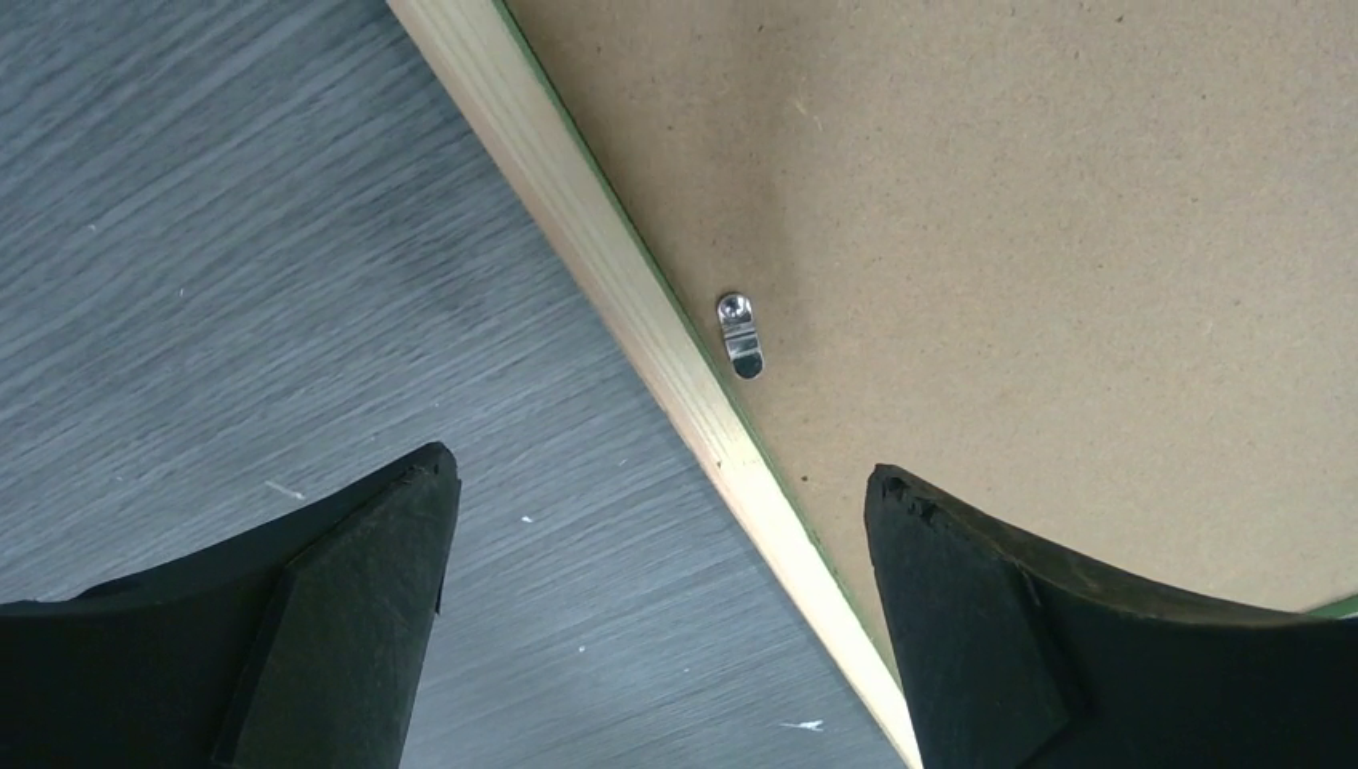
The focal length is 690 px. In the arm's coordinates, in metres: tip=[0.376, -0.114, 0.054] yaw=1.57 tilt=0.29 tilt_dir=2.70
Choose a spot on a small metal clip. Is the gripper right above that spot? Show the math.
Small metal clip: at (732, 305)
Where the gripper would land: (653, 410)
Offset right in the picture: about 0.020 m
Offset up in the picture: about 0.023 m
Picture right, in the arm's axes = (cos(yaw), sin(yaw)) = (cos(1.57), sin(1.57)) = (0.001, 1.000)
Picture up, in the arm's axes = (-sin(yaw), cos(yaw)) = (-1.000, 0.001)
Move = offset right * picture right + offset up * picture up = 0.020 * (0.001, 1.000) + 0.023 * (-1.000, 0.001) = (-0.023, 0.020) m
Target = tip + move = (0.376, -0.114) + (-0.023, 0.020) = (0.353, -0.094) m
Length of the move = sqrt((-0.023)^2 + 0.020^2) = 0.030 m
Lined up (within 0.02 m)? 0.030 >= 0.02, so no
